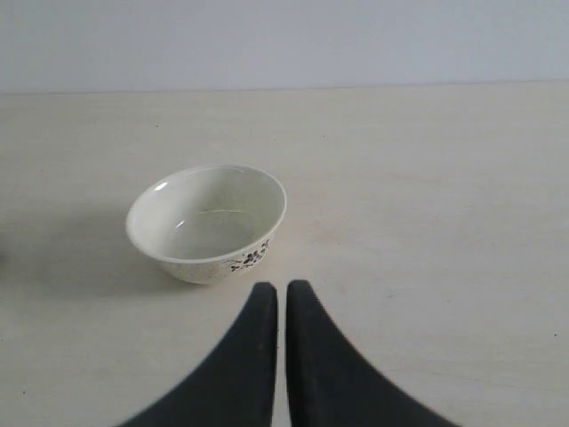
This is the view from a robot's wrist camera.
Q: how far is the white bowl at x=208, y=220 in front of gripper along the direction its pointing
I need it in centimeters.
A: 27.0 centimeters
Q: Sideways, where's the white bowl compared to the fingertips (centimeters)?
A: left: 6.5 centimeters
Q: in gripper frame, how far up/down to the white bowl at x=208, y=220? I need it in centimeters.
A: down: 9.0 centimeters
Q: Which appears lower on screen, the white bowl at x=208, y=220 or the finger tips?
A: the finger tips
